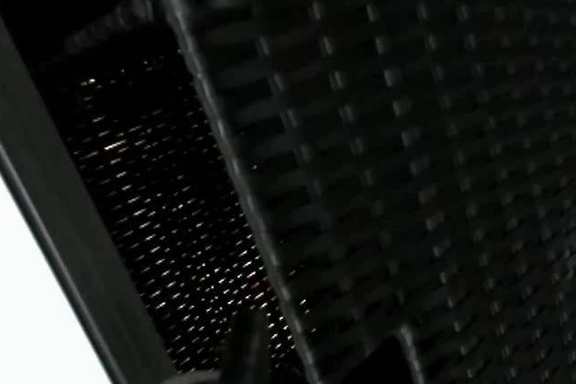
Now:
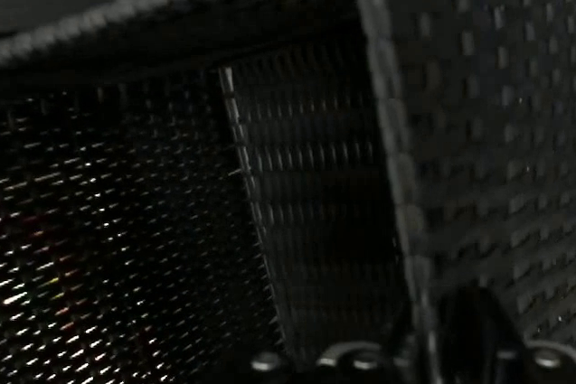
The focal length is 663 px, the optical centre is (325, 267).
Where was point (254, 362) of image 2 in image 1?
on the gripper
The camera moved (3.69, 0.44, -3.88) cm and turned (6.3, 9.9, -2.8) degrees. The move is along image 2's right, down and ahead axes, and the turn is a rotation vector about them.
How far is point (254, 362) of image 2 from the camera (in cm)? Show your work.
Match in image 1: it moves with the camera, so can't triangulate
Depth ≈ 12.6 cm
